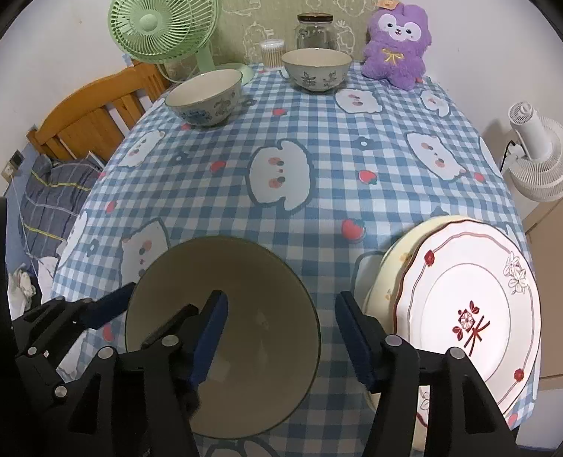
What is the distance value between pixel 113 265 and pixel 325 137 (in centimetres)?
32.3

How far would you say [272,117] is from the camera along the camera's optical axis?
32.8 centimetres

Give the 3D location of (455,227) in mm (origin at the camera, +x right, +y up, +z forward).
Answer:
(143, 2, 150)

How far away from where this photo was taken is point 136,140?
1.177 ft

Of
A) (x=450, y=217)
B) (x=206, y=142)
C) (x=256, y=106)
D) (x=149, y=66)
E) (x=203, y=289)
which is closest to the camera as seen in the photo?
(x=203, y=289)

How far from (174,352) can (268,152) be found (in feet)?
0.864

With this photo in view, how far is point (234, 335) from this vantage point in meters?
0.124

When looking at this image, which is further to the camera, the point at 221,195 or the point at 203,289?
the point at 221,195

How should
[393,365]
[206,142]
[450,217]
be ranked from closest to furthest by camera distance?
1. [393,365]
2. [450,217]
3. [206,142]

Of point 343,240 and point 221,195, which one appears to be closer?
point 343,240

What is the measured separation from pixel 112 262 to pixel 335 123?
35.9cm

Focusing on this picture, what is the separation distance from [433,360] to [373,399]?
7.8 cm

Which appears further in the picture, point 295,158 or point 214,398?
point 295,158

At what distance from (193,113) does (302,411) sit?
1.195 ft

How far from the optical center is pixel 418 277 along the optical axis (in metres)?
0.138

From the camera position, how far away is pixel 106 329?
186mm

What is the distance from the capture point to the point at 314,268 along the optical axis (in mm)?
202

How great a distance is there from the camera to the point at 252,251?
0.133 meters

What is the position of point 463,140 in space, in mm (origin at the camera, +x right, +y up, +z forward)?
(312, 156, 278)

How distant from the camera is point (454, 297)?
145 millimetres

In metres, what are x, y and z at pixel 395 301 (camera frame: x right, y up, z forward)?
(0.076, -0.047, 0.133)

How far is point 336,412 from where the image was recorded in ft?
0.448

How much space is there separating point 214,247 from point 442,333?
0.184m
